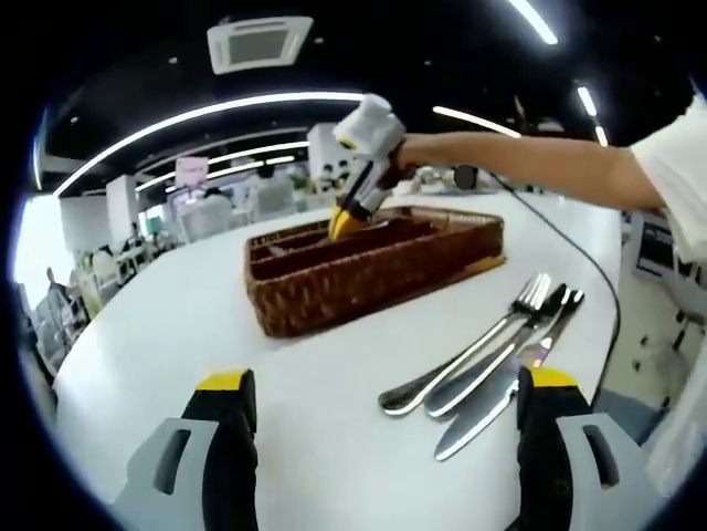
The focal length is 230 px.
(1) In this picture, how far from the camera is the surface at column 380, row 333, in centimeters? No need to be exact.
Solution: That's 18 centimeters.
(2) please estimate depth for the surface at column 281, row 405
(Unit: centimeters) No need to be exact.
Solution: The camera is 12 centimeters from the surface at column 281, row 405.
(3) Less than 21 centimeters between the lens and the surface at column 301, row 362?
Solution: Yes
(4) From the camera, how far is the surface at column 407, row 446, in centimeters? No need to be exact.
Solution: 9 centimeters or so.
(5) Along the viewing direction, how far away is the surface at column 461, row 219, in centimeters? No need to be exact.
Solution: That's 39 centimeters.
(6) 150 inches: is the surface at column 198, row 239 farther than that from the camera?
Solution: No
